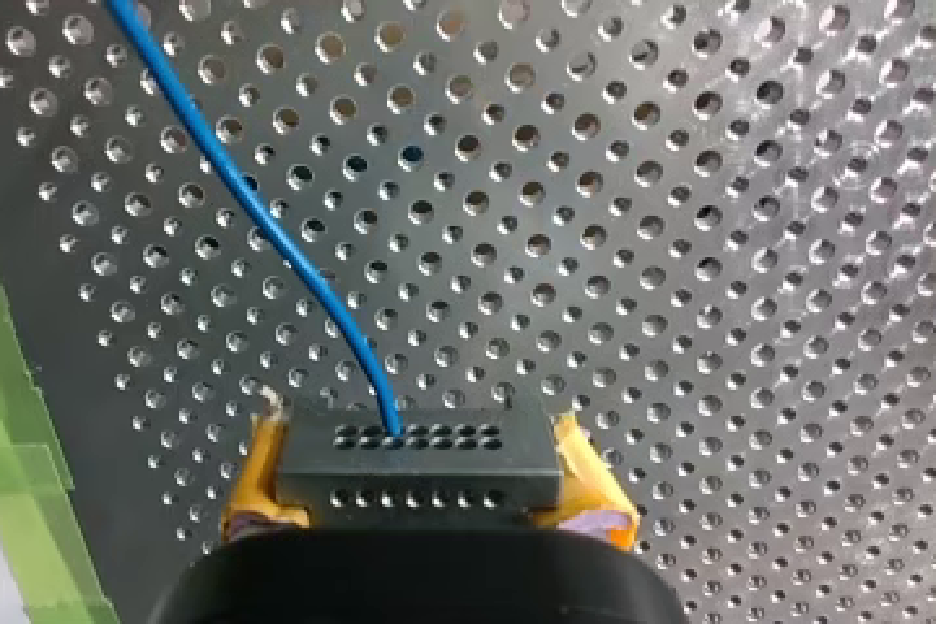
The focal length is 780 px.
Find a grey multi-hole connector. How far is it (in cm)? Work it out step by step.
Location: (464, 474)
Edges: (282, 464), (557, 464)
Apparent size = 557 - 282 = 275 px
True size ~ 4.0 cm
Depth = focal length * true size / apparent size = 780 * 4.0 / 275 = 11.3 cm
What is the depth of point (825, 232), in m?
0.282
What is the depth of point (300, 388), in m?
0.317
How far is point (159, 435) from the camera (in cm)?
32.8
